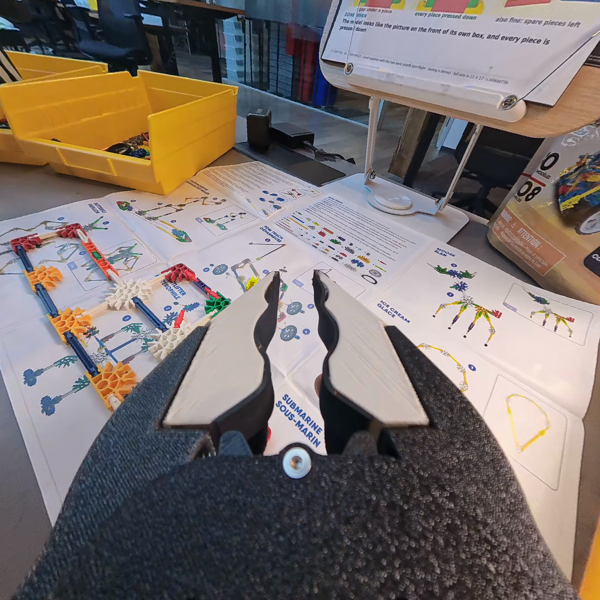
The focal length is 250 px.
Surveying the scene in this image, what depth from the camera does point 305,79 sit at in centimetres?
415.2

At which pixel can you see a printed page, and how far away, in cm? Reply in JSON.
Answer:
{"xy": [431, 55], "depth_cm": 27.7}

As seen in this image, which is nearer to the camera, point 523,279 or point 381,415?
point 381,415

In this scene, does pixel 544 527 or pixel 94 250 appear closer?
pixel 544 527

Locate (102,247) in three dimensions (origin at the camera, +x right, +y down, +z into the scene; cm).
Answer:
(-22.4, -6.0, 28.5)

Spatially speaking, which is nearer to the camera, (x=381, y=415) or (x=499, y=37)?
(x=381, y=415)

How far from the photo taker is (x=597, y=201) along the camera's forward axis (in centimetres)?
26.1

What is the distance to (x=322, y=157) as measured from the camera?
56.3 centimetres

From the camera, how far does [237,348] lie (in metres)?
0.084

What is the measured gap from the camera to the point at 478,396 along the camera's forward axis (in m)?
0.202

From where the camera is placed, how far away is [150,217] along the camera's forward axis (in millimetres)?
333

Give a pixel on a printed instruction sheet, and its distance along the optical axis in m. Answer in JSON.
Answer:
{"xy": [422, 324], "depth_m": 0.250}

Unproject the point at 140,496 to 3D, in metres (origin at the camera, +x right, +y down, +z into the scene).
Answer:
(-0.030, 0.036, 0.047)

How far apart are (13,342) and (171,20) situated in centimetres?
449.9

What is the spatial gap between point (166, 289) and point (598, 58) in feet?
1.440

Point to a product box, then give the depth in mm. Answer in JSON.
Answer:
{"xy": [552, 227], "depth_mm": 297}

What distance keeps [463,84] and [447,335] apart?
10.37 inches

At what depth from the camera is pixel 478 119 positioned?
27.0 centimetres

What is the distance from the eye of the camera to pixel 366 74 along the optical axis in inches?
12.06

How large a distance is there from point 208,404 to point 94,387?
0.164 m
